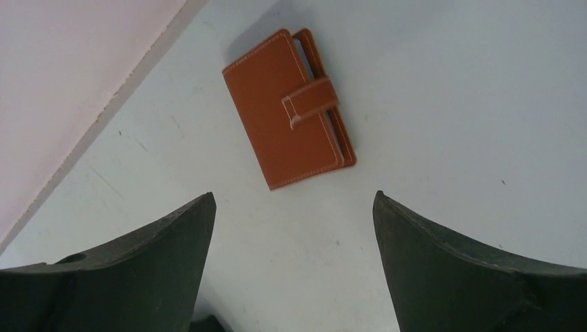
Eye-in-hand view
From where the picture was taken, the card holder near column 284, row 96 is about 22 cm away.
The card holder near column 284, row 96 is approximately 8 cm in width.
